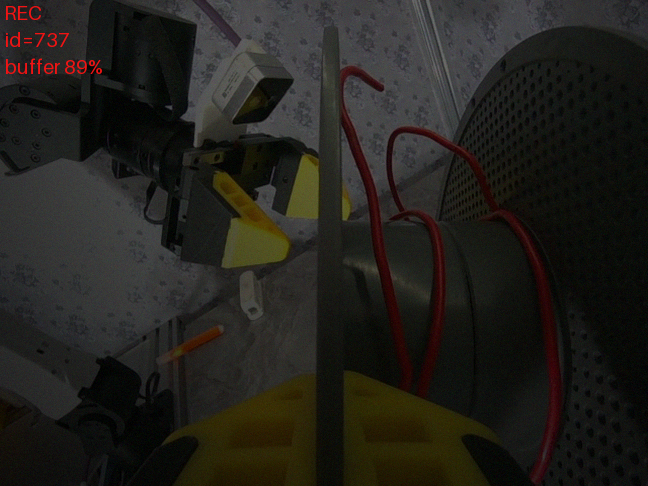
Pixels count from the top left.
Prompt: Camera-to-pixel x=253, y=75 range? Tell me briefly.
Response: 24.3 centimetres, roughly.

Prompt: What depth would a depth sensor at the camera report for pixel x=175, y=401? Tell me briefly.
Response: Looks like 60.9 centimetres.

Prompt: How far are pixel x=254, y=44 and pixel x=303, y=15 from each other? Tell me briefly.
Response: Around 51.3 centimetres, point to point.

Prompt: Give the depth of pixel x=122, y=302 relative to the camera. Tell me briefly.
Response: Close to 77.3 centimetres.

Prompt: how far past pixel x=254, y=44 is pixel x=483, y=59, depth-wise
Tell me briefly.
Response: Around 44.9 centimetres, I think.

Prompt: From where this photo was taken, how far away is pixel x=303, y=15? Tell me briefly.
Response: The depth is 69.3 centimetres.

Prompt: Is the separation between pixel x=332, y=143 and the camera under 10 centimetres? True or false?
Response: True

